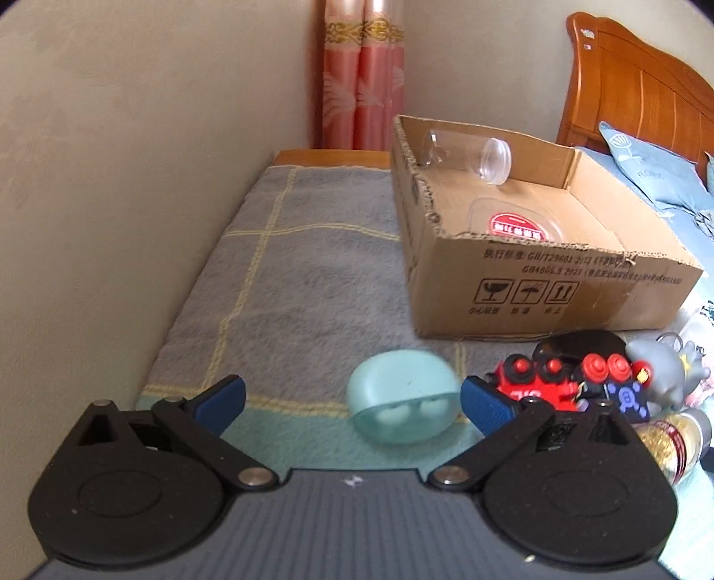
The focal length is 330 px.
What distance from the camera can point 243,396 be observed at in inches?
5.44

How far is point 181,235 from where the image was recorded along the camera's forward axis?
8.55 inches

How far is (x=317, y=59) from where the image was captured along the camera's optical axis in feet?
1.955

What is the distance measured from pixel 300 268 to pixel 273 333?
6.1cm

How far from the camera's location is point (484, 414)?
117 millimetres

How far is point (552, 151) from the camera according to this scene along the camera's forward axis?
1.105 ft

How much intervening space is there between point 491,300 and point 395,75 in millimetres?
976

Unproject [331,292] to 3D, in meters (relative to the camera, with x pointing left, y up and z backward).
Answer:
(0.015, 0.004, -0.226)

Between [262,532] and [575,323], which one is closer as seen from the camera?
[262,532]

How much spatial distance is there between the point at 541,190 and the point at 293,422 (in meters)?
0.385

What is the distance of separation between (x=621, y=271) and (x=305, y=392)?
207mm

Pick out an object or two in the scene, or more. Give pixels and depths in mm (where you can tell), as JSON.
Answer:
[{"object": "blanket", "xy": [286, 277], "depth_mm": 236}, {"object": "cardboard box", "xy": [549, 286], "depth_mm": 168}, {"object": "red toy train", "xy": [531, 388]}]

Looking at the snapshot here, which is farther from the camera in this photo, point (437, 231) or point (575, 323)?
point (575, 323)

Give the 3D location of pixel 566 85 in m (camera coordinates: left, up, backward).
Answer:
(-0.911, 0.914, -0.981)

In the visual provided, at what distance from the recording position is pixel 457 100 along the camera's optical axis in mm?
1132

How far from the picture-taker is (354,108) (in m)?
0.613

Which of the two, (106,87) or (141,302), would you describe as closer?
(106,87)

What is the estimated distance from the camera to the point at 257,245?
0.264 m
